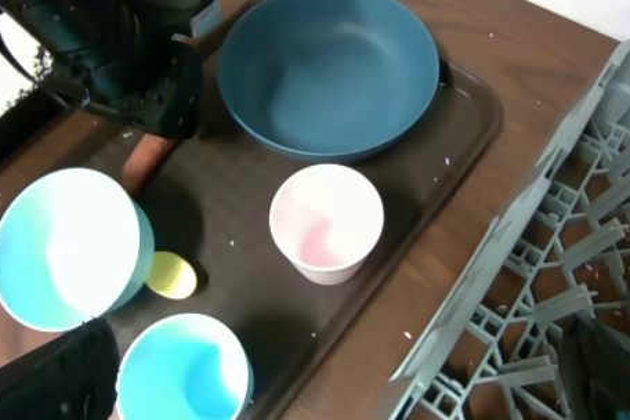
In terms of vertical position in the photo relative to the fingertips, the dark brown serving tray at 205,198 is further up.
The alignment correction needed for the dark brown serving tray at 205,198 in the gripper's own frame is 11.2 cm left and 10.1 cm down.
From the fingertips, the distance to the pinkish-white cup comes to 26.8 cm.
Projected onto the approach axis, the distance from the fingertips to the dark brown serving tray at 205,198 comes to 29.0 cm.
